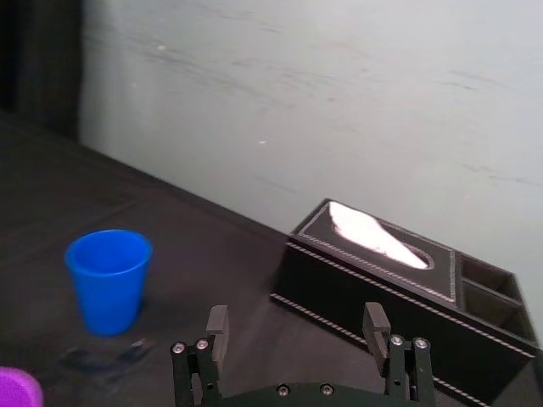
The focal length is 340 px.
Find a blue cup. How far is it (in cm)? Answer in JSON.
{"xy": [109, 278], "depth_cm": 26.3}
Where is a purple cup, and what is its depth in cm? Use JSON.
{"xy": [17, 391], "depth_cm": 18.6}
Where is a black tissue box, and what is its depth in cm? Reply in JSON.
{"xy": [399, 300], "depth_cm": 31.7}
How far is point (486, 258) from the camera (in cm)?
64.8
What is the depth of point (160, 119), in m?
0.883
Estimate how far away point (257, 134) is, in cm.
77.5
